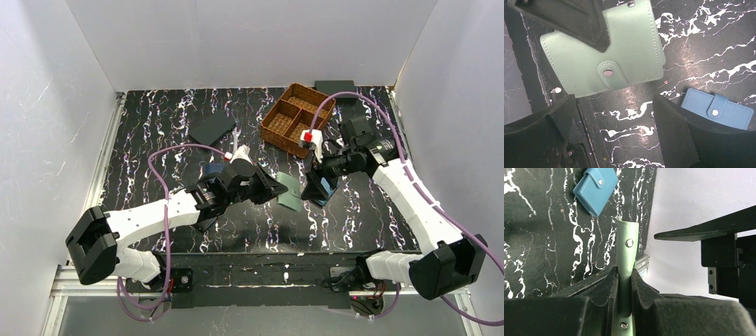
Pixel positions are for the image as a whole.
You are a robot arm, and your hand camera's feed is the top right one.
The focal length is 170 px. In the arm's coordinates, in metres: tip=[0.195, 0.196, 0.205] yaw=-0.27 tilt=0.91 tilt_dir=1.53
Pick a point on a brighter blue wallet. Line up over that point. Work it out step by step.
Brighter blue wallet: pixel (717, 109)
Where the gripper would land: (640, 86)
Error right in the image ≈ 0.130 m
Error up in the image ≈ -0.037 m
Image right, in the arm's axes = (cos(yaw), sin(yaw)) = (cos(-0.27), sin(-0.27)) = (0.964, -0.267)
Image up, in the arm's axes = (-sin(yaw), cos(yaw)) = (0.267, 0.964)
Move = error right × image right + error up × image up = 0.130 × (0.964, -0.267) + (-0.037) × (0.267, 0.964) = (0.115, -0.070) m
Target = tip + move = (0.195, 0.196) + (0.115, -0.070) = (0.310, 0.126) m
Length of the move = √(0.115² + (-0.070)²) = 0.135 m
Lined up already (within 0.02 m)? 0.135 ≥ 0.02, so no
